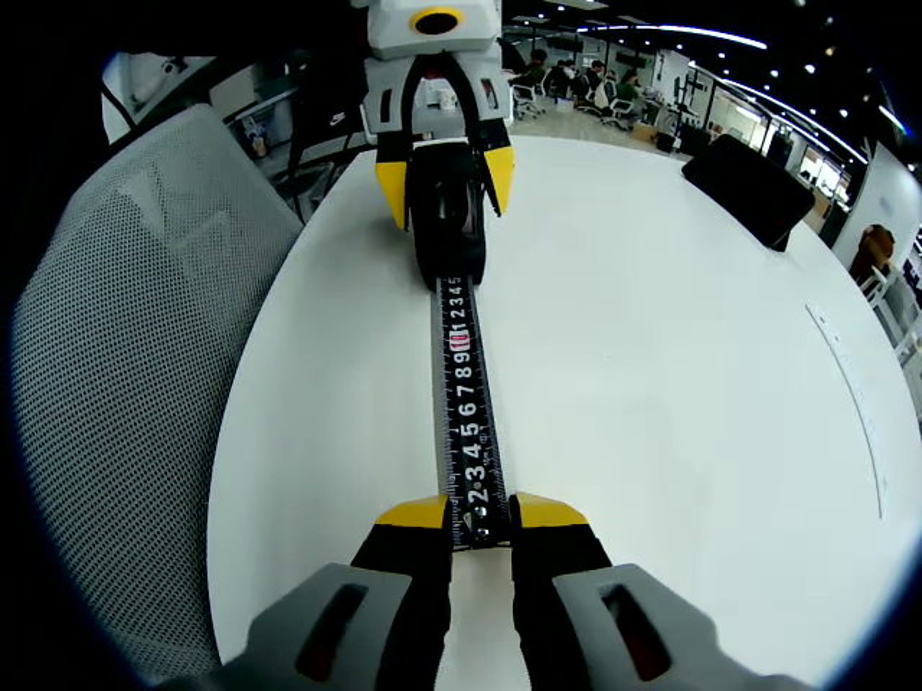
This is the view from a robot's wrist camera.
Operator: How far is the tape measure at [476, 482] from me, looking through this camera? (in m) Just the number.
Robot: 0.120
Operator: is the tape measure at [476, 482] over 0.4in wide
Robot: yes
